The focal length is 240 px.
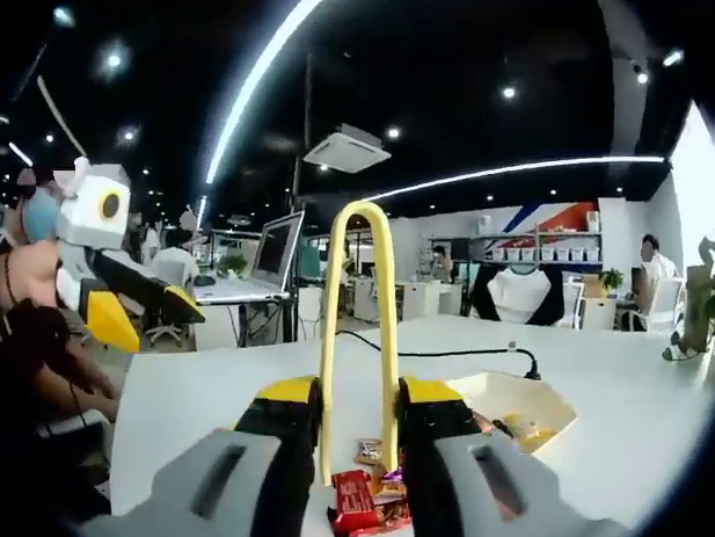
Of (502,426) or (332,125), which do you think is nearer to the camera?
(502,426)

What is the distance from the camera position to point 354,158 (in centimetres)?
318.0

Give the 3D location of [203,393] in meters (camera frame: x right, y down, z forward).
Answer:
(-0.233, 0.190, 0.279)

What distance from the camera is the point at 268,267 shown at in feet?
2.50

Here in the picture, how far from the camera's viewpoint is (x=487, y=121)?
235.9 centimetres

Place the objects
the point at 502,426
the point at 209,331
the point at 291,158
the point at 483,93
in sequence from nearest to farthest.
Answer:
1. the point at 502,426
2. the point at 209,331
3. the point at 483,93
4. the point at 291,158

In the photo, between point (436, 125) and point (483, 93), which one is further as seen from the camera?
point (436, 125)

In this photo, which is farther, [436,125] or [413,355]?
[436,125]

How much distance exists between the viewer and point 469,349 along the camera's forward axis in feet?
1.84

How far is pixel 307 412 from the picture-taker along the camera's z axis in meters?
0.07

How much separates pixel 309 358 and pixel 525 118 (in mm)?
3383

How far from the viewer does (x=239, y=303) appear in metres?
0.57

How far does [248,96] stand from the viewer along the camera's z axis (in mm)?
1693

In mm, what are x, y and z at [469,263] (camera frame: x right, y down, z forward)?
(1765, -72, 3552)

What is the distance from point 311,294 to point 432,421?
200.3cm

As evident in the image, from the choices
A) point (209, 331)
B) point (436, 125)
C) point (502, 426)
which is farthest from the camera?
point (436, 125)

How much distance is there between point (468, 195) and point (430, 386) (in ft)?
17.91

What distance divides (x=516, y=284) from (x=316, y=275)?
54.30 inches

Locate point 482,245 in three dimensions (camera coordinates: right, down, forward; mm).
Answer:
(2084, -386, 3678)

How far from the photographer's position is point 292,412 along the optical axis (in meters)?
0.07

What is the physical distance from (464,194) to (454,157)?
1.49 meters

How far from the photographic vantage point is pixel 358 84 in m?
2.09

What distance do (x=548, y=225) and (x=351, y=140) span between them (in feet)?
13.38
